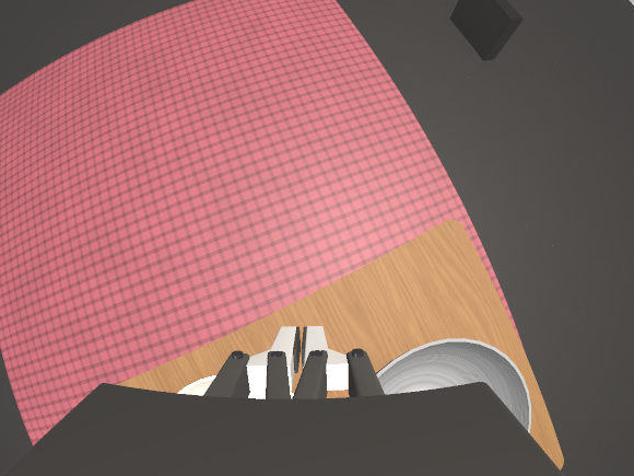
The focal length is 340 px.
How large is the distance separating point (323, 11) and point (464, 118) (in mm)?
982

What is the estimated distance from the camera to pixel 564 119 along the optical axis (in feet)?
4.243

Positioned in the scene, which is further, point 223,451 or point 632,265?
point 632,265

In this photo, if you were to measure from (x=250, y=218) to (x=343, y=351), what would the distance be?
16.8 cm

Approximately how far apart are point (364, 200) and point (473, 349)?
194 mm

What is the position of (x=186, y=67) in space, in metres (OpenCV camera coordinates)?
(-0.176, -0.228, 0.394)

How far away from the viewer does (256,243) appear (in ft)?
1.144

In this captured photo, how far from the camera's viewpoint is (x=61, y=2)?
4.093 ft

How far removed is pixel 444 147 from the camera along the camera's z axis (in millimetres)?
1175

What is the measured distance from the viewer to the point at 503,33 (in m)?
1.118

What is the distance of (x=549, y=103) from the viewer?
1305 mm

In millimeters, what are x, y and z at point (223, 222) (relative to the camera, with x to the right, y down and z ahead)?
(-99, -16, 351)

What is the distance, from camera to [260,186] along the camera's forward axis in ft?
1.192

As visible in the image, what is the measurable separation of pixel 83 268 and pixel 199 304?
0.492ft

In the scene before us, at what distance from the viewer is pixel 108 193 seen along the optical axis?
0.347 m

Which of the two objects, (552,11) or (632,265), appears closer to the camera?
(632,265)

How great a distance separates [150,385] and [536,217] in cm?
135.8

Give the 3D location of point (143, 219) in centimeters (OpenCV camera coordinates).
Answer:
(-19.2, -2.0, 34.4)

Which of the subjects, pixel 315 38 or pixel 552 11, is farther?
pixel 552 11

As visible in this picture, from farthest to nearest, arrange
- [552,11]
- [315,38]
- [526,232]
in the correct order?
[552,11], [526,232], [315,38]

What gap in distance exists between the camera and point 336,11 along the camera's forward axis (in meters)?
0.438

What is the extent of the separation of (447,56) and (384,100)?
1.203 meters

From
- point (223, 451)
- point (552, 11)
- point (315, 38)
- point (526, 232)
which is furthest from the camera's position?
point (552, 11)
